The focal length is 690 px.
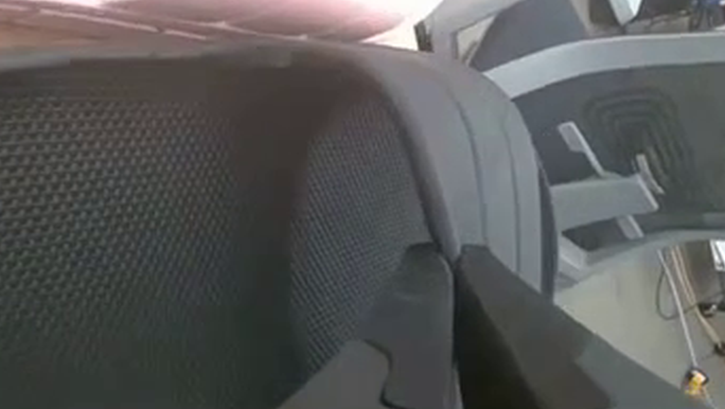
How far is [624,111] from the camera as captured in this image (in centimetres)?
105.9

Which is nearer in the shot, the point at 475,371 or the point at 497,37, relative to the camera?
the point at 475,371

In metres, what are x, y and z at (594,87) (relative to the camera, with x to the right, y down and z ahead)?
(0.359, -0.180, 1.053)

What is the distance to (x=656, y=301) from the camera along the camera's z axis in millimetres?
2649

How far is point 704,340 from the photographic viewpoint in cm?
292.1

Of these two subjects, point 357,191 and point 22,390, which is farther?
point 357,191

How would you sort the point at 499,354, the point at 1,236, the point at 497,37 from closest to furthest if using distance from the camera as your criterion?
the point at 499,354, the point at 1,236, the point at 497,37

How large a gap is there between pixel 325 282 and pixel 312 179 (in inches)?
0.93

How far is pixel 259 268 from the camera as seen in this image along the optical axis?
14.8cm

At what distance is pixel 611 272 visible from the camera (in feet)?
7.949

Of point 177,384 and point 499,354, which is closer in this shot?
point 499,354

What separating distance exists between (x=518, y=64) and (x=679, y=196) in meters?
0.356

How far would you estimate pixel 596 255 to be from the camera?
4.369 ft

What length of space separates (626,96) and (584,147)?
11.7 cm

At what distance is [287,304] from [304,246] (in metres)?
0.013

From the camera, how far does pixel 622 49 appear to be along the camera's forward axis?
995 mm

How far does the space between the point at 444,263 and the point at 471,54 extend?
1.197 meters

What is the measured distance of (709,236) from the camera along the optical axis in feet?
3.899

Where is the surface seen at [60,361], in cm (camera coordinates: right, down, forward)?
(-5.7, 2.9, 13.1)

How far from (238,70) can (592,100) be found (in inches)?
40.04

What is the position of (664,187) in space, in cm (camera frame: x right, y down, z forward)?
(50.6, -2.9, 114.4)

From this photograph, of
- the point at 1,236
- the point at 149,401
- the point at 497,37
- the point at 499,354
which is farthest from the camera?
the point at 497,37

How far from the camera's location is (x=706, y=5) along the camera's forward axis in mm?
2304
